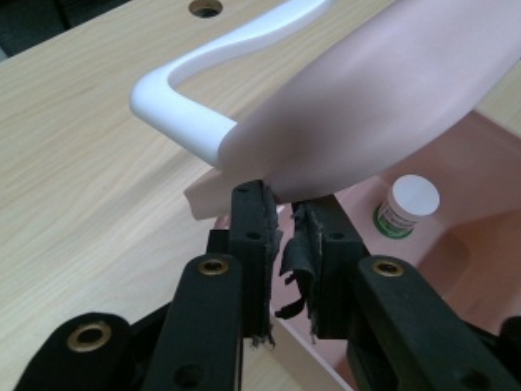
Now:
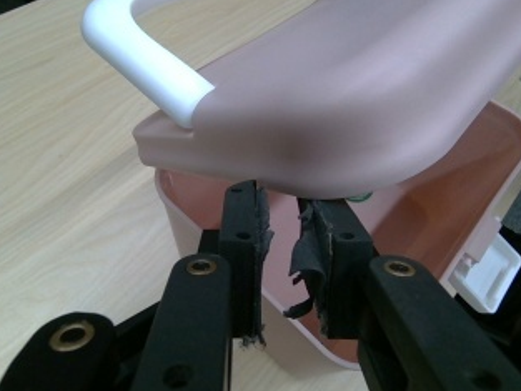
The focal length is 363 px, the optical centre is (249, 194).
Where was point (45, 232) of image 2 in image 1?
[92, 266]
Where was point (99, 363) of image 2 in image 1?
on the gripper
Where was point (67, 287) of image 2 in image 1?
hidden
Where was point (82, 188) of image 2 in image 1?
[126, 221]
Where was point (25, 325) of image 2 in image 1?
hidden
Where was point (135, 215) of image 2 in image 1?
[178, 250]
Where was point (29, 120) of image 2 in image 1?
[73, 151]
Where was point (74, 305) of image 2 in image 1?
hidden
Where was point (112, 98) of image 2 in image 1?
[152, 128]
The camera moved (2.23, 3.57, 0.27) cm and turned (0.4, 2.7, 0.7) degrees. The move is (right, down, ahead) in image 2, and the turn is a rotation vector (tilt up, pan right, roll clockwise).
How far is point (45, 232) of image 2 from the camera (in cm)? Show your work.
Match in image 1: (92, 266)
Lens distortion: small
Without the rotation = (92, 266) rotated by (-0.4, -2.7, -0.7) degrees = (72, 272)
Shift in y = 272 − 232 = 40 px
Pixels from centre = 272 − 194 = 78 px
Depth = (focal length × move down − pixels from centre × move ahead) ÷ shift = (363 × 3.57 − 78 × 0.27) ÷ 40 = (1295.91 − 21.06) ÷ 40 = 1274.85 ÷ 40 = 31.9 cm
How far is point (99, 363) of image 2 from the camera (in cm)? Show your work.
Match in image 1: it moves with the camera, so can't triangulate
Depth by eye ≈ 5.4 cm
